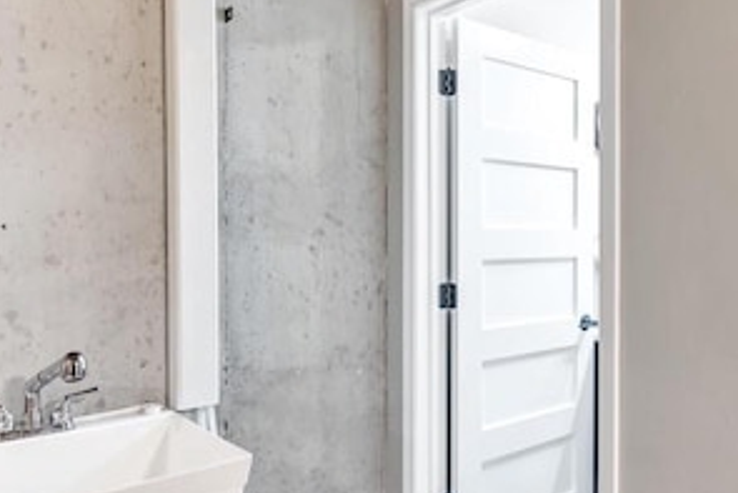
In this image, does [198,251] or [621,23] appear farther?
[198,251]

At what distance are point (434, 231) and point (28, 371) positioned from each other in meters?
1.19

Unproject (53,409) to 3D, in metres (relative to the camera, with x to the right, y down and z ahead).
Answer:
(-0.73, 0.39, 1.84)

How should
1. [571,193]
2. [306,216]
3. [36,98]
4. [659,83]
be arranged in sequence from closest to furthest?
[659,83] < [36,98] < [306,216] < [571,193]

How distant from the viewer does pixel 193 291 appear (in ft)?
6.47

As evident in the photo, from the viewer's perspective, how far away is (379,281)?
2.44 m

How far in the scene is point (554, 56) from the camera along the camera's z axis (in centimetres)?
257

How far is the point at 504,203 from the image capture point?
2.46 meters

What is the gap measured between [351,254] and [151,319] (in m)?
0.67

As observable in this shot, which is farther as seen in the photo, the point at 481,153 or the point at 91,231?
the point at 481,153

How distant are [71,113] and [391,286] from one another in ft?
3.59

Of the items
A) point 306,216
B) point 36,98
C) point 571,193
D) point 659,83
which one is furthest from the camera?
point 571,193

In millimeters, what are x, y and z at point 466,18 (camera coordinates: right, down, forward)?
(360, -801, 2364)

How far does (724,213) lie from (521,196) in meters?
1.20

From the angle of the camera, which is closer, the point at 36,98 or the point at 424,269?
the point at 36,98

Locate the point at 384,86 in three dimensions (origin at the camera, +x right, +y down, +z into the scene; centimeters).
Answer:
(8, -57, 244)

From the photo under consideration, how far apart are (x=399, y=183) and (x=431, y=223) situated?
0.19 m

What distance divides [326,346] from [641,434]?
1.11 meters

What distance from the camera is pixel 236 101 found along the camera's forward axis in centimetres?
214

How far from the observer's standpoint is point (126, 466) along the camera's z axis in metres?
1.81

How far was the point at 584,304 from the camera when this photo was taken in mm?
2732

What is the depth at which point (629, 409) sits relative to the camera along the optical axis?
156 centimetres

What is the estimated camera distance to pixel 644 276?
1512mm
